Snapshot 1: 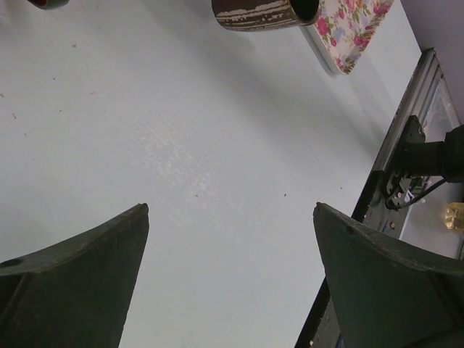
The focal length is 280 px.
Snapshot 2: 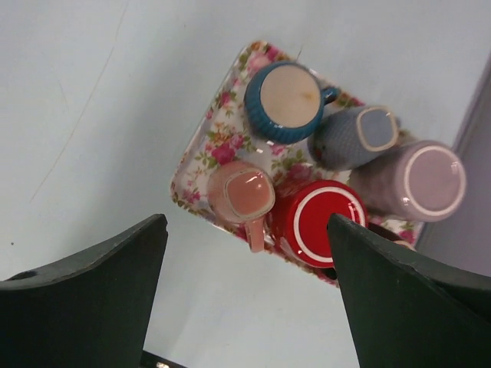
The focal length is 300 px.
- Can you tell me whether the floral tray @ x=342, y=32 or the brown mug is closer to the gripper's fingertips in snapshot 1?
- the brown mug
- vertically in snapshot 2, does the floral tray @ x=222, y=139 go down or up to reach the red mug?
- down
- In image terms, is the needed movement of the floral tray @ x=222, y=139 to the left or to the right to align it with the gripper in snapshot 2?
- right
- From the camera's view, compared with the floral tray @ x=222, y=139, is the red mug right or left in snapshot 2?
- right
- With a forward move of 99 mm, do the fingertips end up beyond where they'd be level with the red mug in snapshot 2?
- yep
